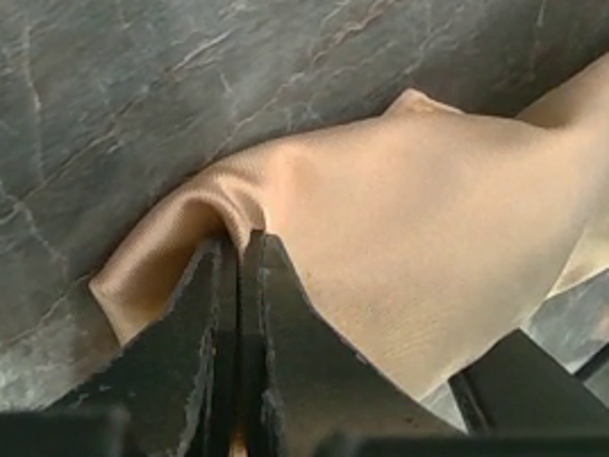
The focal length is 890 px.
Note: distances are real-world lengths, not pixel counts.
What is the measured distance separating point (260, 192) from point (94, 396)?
0.070 m

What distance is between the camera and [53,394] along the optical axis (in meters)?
0.154

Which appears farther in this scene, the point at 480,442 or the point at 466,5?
the point at 466,5

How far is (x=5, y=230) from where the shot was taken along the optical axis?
12.4cm

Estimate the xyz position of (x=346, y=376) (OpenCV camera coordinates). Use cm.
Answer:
(0.4, 1.4, 8.8)

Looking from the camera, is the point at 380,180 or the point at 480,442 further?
the point at 380,180

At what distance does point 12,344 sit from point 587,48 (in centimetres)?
16.5

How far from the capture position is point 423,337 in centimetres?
17.9

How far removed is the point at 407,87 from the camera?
0.179 m

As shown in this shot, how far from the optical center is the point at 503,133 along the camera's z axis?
0.613 ft

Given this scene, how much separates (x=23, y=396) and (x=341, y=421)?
88 mm

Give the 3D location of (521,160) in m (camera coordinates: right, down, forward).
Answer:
(0.044, -0.014, 0.186)

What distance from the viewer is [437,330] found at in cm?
18.1

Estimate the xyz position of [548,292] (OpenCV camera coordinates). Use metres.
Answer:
(0.054, 0.014, 0.203)

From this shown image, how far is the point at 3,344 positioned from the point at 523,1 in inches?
5.08

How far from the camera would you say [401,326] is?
17.3cm

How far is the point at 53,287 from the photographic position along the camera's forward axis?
0.138 metres

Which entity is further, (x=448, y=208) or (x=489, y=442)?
(x=448, y=208)

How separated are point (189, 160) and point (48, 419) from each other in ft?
0.367

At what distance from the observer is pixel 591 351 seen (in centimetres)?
43.5

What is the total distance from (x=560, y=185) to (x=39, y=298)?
0.111 meters
